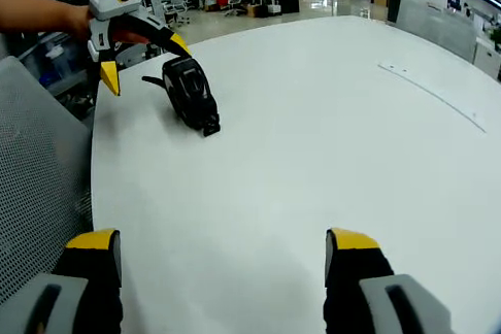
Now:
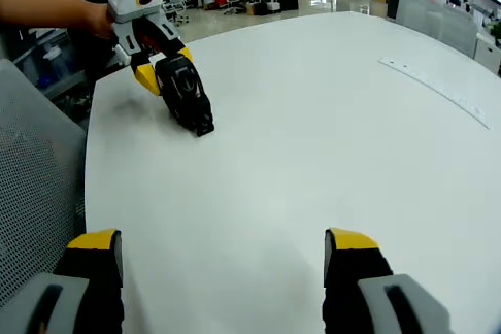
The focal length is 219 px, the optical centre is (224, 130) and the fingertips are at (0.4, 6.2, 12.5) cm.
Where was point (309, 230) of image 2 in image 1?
[308, 233]
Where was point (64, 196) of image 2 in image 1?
[68, 194]
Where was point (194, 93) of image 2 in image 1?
[201, 94]
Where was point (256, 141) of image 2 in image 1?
[260, 142]
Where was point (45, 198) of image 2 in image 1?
[50, 196]
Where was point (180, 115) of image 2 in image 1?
[187, 116]
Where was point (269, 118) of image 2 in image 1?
[273, 119]
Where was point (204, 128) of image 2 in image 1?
[211, 128]
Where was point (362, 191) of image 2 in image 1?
[361, 192]
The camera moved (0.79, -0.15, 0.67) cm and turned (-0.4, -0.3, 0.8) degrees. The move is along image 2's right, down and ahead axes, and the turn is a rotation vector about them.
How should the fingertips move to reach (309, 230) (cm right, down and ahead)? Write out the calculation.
Same point in image 1: (308, 233)
Lens distortion: too large to triangulate
Depth ≈ 15.4 cm
Right of the camera ≈ 6.9 cm
Down from the camera ≈ 8.1 cm
Offset = (right, down, depth) - fingertips = (6.9, 8.1, 15.4) - (0.4, 6.2, 12.5) = (6.5, 1.9, 2.9) cm
Between the fingers? no
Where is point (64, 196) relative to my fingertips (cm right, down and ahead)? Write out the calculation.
Same point in image 1: (68, 194)
Lens distortion: too large to triangulate
Depth ≈ 20.9 cm
Right of the camera ≈ -19.9 cm
Down from the camera ≈ 8.2 cm
Offset = (right, down, depth) - fingertips = (-19.9, 8.2, 20.9) - (0.4, 6.2, 12.5) = (-20.3, 2.0, 8.4) cm
Between the fingers? no
